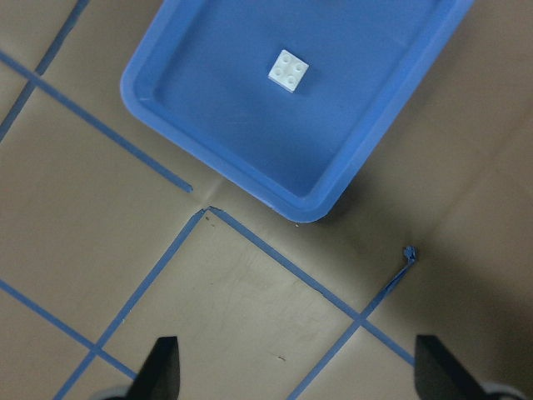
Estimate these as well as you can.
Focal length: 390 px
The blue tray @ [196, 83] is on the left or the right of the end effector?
Left, as far as I can tell.
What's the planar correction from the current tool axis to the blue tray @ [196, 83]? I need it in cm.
Shift 9.6 cm left and 15.9 cm up.
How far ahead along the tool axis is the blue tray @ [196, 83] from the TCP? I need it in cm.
29.8 cm forward.
